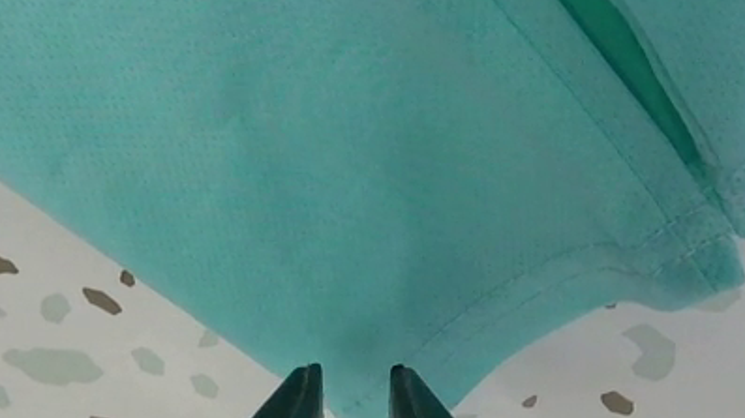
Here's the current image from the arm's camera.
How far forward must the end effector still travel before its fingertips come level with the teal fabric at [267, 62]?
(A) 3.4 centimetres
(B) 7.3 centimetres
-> (A) 3.4 centimetres
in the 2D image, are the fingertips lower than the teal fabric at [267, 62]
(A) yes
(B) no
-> (A) yes
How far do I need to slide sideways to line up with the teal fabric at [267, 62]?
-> 1.5 centimetres left.
